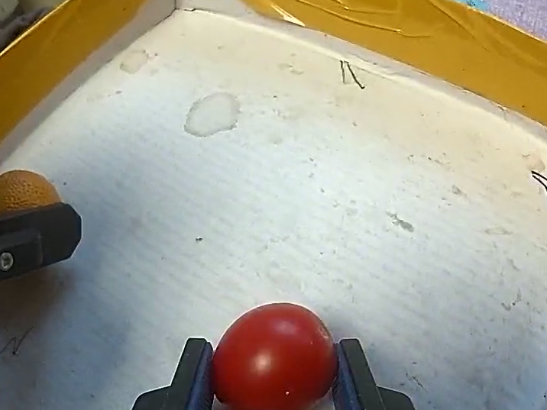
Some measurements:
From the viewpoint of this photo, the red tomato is 102 millimetres away.
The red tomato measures 31 millimetres across.
